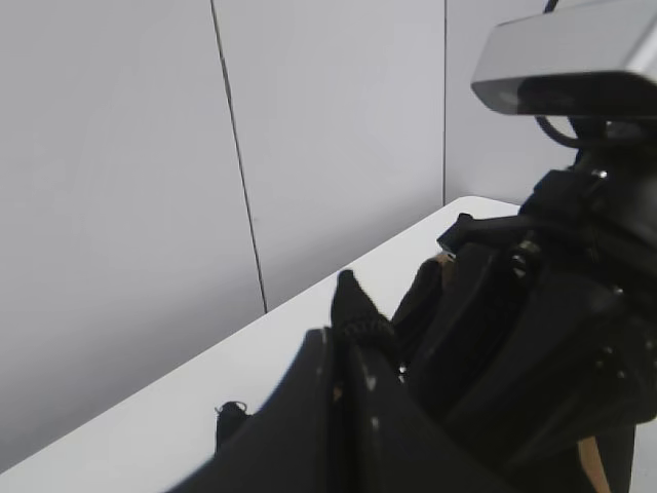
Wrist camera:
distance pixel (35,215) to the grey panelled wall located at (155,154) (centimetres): 13
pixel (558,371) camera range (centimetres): 15
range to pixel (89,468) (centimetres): 43
